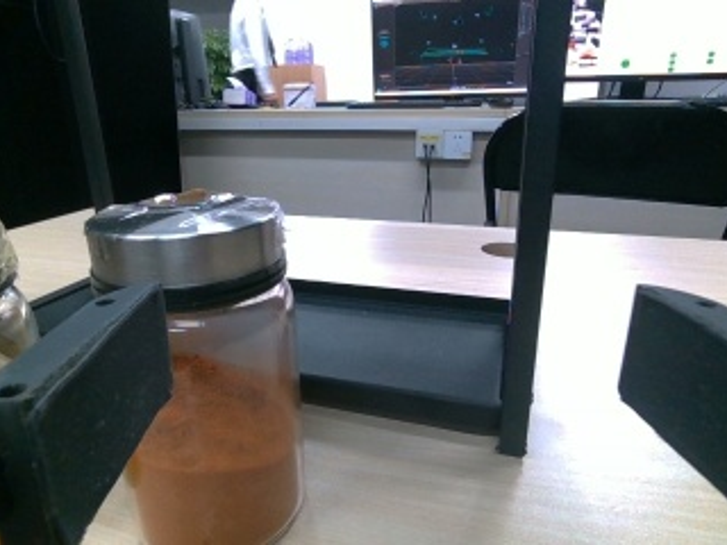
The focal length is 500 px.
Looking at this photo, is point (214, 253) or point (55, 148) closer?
point (214, 253)

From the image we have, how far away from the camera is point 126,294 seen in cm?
8.2

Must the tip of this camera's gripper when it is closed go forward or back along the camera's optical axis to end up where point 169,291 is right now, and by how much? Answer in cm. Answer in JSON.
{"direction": "forward", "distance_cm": 3.5}

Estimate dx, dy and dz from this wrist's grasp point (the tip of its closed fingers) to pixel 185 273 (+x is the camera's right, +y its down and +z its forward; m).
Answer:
(-0.059, -0.006, 0.035)

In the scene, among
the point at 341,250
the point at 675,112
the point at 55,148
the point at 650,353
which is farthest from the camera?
the point at 55,148

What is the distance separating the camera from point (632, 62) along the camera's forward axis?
1650 mm

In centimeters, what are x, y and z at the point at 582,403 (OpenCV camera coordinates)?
(12.1, 7.2, 27.6)

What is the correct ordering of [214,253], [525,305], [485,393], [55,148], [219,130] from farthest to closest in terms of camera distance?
1. [219,130]
2. [55,148]
3. [485,393]
4. [525,305]
5. [214,253]

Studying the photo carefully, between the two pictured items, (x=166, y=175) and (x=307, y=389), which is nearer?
(x=307, y=389)

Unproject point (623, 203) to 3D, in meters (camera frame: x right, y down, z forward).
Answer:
(0.804, -0.215, 1.549)

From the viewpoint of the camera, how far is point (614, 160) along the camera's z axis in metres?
0.971

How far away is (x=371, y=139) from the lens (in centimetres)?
172.1

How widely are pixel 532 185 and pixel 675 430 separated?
0.123 m

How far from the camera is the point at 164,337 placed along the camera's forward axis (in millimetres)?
90

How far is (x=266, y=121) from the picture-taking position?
5.857 feet

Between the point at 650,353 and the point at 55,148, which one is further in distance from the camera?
the point at 55,148

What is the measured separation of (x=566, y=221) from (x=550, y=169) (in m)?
1.551

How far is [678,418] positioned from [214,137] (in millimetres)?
1980

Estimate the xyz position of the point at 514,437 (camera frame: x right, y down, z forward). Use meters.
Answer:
(0.070, 0.077, 0.232)

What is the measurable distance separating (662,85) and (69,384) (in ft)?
6.817

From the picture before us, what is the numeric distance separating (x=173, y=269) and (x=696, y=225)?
5.713 feet

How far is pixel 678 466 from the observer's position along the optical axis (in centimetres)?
22.8

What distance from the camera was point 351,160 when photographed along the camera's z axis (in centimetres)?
176.3

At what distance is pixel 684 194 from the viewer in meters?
0.966

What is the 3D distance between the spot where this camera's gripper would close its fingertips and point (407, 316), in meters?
0.255

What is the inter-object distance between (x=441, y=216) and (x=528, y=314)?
155.6 cm

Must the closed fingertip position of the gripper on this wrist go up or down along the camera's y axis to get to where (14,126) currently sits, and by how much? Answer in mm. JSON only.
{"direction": "up", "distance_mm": 366}
